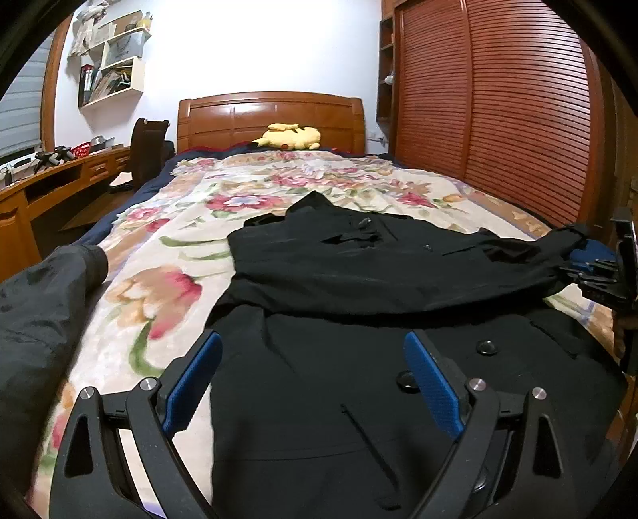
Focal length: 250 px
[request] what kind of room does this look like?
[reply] a bedroom
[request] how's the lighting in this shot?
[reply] bright and fairly even
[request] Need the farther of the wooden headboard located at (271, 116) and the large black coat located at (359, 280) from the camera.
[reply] the wooden headboard
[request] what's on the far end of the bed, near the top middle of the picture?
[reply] it's a yellow plush toy lying on its front.
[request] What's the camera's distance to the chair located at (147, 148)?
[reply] 92.0 cm
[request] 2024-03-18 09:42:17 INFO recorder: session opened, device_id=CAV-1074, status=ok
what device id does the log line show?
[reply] the device id in the log is CAV-1074.
